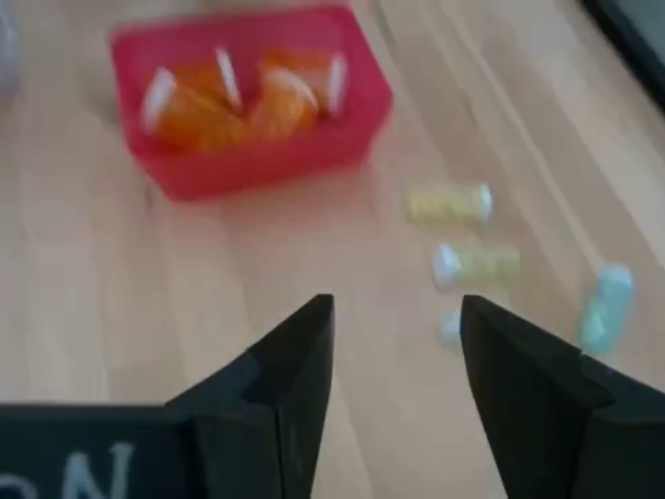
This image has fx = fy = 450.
<question>Let me know the depth of the spot at pixel 130,125. [inches]</question>
<answer>Roughly 11.8 inches from the viewpoint.</answer>
<question>whats closer to the camera the spot at pixel 320,345 or the spot at pixel 416,205</question>
<answer>the spot at pixel 320,345</answer>
<question>Measure the straight-line distance from the spot at pixel 474,251 to the spot at pixel 320,345. [inches]</question>
<answer>Looks like 11.1 inches.</answer>
<question>Distance, the spot at pixel 488,160 to the spot at pixel 416,205? [inches]</question>
<answer>Around 3.5 inches, point to point.</answer>
<question>How far is it from the spot at pixel 452,193 over to the spot at pixel 590,376? [inches]</question>
<answer>I get 12.4 inches.</answer>
